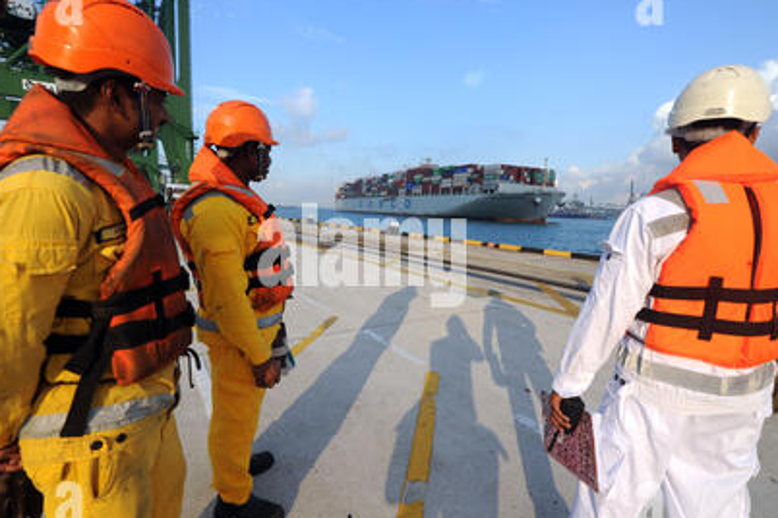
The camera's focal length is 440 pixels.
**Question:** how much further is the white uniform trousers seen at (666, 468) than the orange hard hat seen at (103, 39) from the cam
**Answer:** It's 16.5 centimeters deeper.

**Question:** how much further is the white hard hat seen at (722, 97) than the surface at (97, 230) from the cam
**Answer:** It's 23.2 centimeters deeper.

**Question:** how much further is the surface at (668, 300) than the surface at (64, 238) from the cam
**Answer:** It's 28.4 centimeters deeper.

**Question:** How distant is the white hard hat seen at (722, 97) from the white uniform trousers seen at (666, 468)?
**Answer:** My estimate is 98.3 centimeters.

